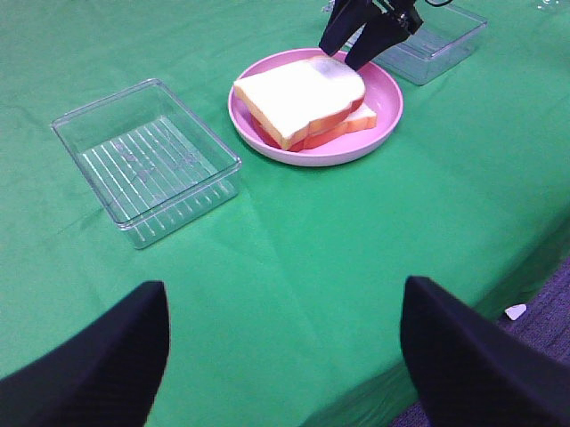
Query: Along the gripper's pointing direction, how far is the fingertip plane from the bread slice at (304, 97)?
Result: About 417 millimeters.
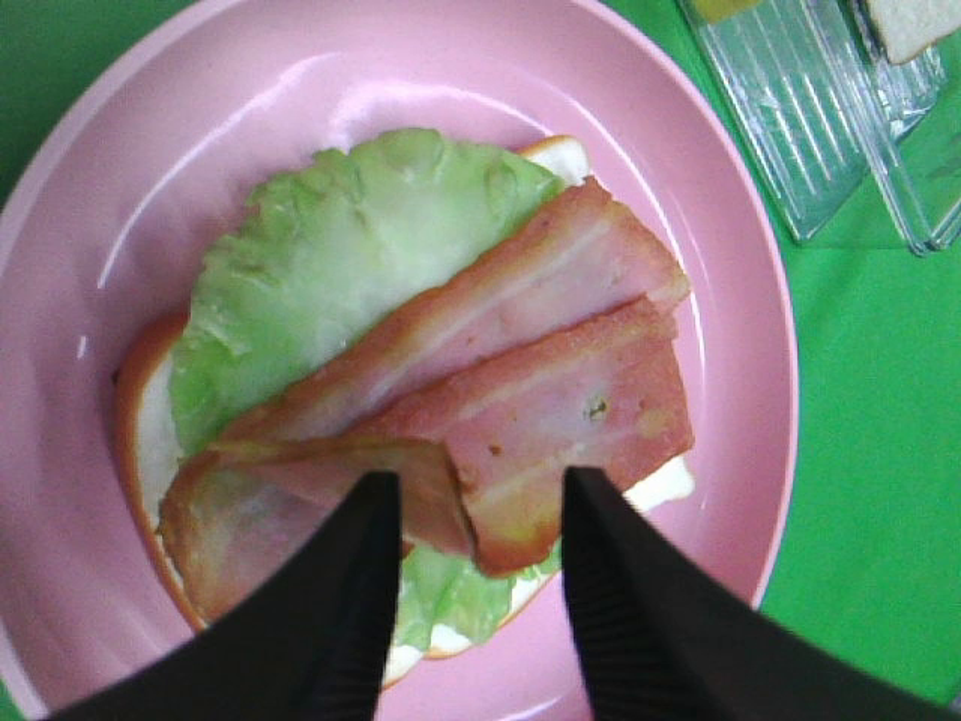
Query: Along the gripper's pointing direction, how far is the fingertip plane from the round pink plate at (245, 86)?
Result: About 65 millimeters.
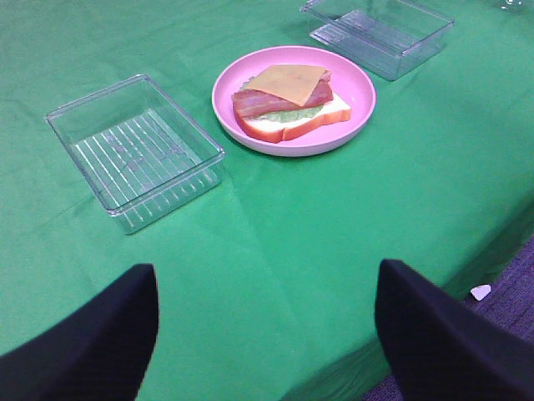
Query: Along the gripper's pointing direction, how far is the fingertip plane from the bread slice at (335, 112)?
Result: About 415 millimeters.
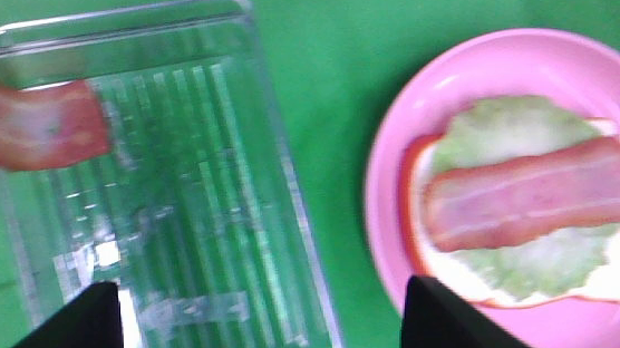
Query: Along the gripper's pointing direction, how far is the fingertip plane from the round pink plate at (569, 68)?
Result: About 225 millimeters.
